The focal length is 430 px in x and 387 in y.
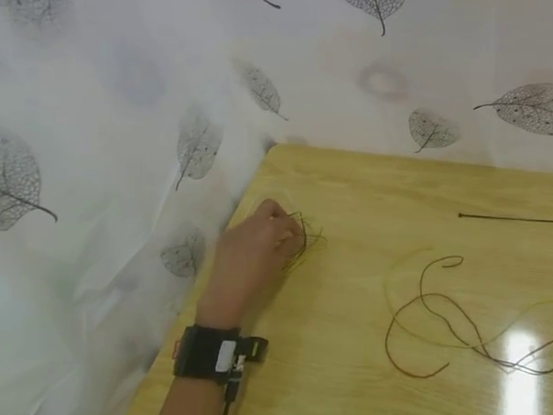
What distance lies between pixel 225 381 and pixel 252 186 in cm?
33.7

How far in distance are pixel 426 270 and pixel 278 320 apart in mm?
207

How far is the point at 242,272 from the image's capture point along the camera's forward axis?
528mm

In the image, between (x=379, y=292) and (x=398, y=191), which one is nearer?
(x=379, y=292)

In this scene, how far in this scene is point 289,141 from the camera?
777 millimetres

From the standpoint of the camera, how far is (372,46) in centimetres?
48.3

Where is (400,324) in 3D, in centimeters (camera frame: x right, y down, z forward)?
(15.4, 16.4, 54.7)

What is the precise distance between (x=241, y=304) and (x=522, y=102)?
429 millimetres

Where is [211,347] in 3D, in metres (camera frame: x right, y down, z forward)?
(-0.061, 0.155, 0.493)

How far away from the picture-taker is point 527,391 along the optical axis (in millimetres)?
457

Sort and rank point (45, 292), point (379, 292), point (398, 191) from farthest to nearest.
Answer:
point (398, 191) → point (379, 292) → point (45, 292)

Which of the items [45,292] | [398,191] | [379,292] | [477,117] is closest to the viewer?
[45,292]

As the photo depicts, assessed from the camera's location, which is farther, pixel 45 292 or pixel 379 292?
pixel 379 292

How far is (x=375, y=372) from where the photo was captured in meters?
0.53

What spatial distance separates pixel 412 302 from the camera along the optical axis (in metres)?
0.55

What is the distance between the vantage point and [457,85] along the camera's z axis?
19.20 inches

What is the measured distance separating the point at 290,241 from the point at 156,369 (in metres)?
0.23

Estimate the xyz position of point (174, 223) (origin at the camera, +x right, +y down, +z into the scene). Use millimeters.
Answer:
(-121, 19, 592)

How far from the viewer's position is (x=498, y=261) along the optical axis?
537 millimetres

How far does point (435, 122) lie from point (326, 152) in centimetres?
20.5

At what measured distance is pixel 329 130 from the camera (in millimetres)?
685

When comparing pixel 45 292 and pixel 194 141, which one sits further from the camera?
pixel 194 141

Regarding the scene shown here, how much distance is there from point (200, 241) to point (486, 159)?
43.1 centimetres
